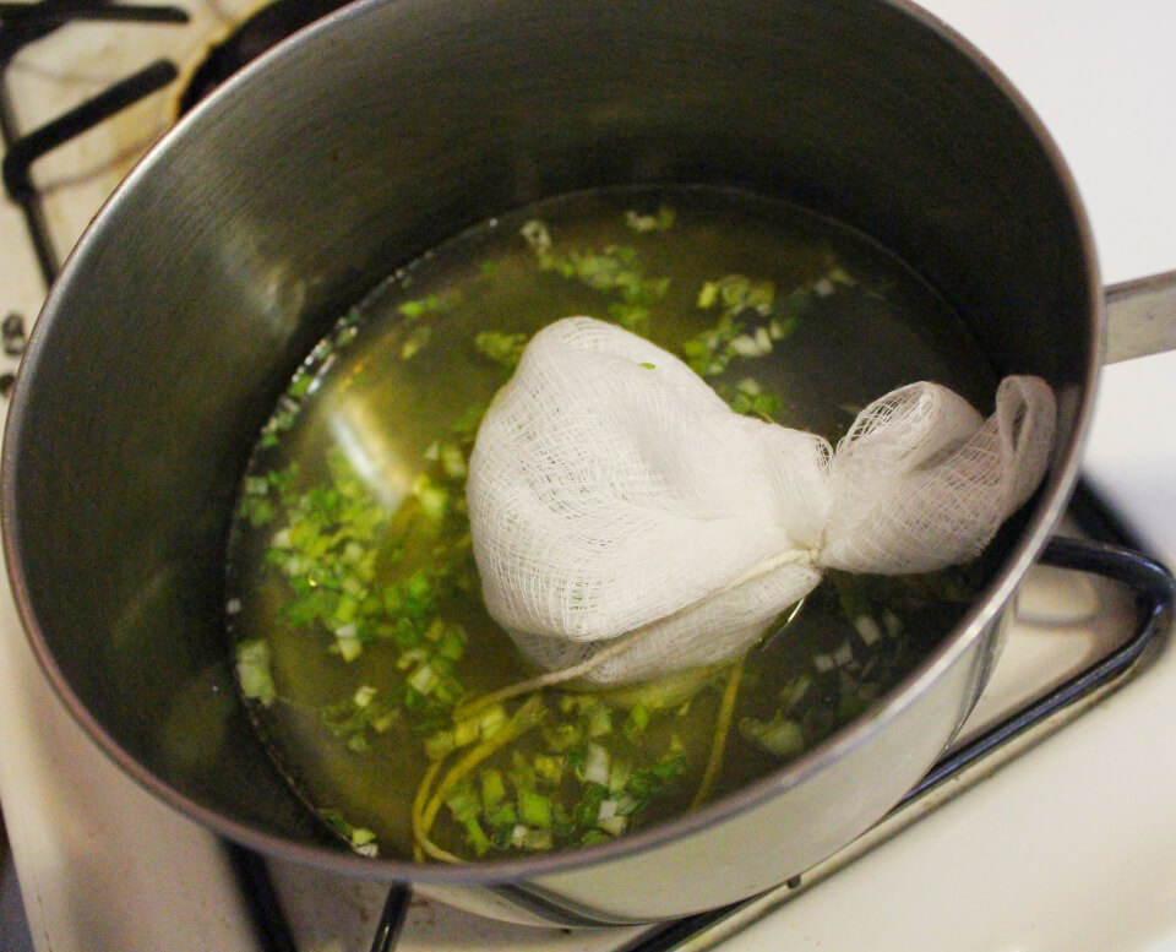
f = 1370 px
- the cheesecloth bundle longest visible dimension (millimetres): 115
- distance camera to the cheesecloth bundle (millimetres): 273
